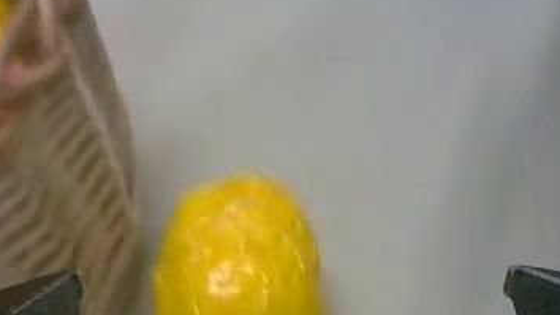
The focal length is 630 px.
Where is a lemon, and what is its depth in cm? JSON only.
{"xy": [239, 292], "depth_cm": 17.2}
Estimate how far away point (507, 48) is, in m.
0.271
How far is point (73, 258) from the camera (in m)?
0.175
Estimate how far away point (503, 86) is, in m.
0.258
